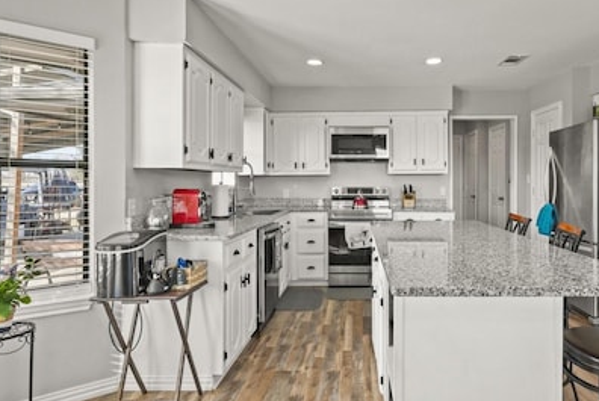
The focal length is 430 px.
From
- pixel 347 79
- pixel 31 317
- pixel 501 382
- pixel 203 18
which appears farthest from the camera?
pixel 347 79

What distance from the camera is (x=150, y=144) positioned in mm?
2890

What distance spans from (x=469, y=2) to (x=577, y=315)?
9.61 feet

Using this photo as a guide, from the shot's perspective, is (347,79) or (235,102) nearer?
(235,102)

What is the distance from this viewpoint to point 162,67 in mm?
2878

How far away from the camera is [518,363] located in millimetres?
1430

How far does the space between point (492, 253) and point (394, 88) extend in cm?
375

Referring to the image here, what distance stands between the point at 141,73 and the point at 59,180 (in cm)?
82

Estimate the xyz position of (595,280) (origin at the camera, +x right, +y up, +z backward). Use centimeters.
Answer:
(103, -28, -136)

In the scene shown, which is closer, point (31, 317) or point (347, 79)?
point (31, 317)

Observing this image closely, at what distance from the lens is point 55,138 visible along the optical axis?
2.61 meters

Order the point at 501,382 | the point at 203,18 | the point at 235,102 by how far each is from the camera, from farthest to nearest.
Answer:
the point at 235,102, the point at 203,18, the point at 501,382

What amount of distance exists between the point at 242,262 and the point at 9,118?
1557 mm

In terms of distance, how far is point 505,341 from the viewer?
4.71 ft

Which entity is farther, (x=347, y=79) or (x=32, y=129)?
(x=347, y=79)

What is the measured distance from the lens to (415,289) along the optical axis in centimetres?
139

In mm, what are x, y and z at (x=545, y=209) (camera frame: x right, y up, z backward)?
(2314, -86, -3732)

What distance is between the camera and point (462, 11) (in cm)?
289

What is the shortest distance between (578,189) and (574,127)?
0.57 m

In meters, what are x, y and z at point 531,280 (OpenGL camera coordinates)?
(0.81, -0.28, -1.40)

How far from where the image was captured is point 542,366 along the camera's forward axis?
1.42 metres

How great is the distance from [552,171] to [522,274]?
3059mm

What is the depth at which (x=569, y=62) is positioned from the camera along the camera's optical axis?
13.0 ft
